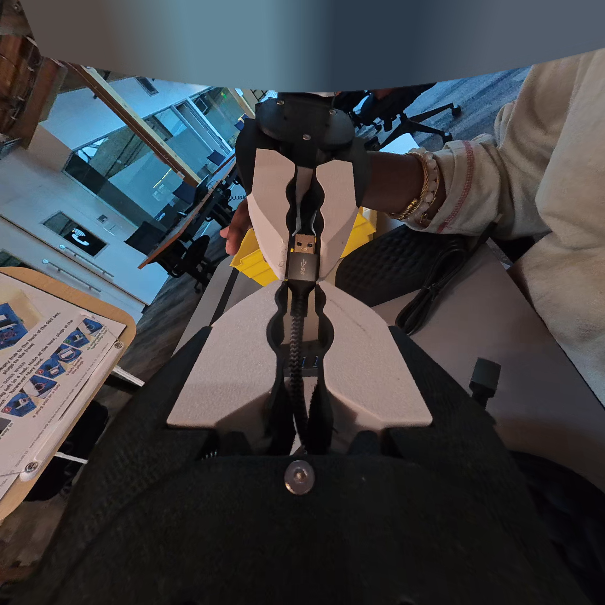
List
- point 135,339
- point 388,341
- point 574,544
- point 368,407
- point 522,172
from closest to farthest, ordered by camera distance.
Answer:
point 368,407
point 388,341
point 574,544
point 522,172
point 135,339

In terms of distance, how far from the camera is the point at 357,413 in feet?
0.215

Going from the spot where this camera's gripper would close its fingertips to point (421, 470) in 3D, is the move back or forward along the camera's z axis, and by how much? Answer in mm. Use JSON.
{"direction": "back", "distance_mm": 93}

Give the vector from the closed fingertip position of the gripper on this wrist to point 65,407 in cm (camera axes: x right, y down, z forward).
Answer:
(-36.3, 17.1, 24.6)

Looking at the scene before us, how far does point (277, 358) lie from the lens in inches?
3.19

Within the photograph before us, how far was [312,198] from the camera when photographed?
188mm

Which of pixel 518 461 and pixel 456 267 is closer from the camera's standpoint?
pixel 518 461

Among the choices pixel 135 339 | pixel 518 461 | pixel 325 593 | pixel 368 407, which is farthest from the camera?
pixel 135 339

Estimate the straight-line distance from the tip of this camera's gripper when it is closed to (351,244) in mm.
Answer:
320

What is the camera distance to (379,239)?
1.326 ft

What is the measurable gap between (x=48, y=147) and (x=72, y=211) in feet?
3.336

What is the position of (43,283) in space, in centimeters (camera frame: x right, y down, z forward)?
(-45.8, -3.3, 44.9)

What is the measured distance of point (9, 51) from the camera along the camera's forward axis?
331.2 cm

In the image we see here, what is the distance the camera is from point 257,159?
16.4cm

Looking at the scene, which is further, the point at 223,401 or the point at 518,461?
the point at 518,461

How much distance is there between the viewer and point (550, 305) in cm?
21.3

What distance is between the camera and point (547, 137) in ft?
0.820

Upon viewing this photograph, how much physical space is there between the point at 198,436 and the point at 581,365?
25.5cm

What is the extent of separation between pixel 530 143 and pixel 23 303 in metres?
0.731

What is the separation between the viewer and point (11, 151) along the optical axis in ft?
13.342

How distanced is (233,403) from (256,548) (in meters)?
0.031

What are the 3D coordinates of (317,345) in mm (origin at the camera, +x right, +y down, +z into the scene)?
(22, 63, 368)

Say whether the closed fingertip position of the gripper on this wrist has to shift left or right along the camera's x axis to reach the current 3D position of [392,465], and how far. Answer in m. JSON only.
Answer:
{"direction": "right", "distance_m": 0.019}

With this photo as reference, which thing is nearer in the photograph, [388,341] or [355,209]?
[388,341]

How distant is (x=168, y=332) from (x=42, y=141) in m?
4.081

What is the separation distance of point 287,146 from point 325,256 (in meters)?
0.091

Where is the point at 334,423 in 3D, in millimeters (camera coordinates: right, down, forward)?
(9, 35, 74)
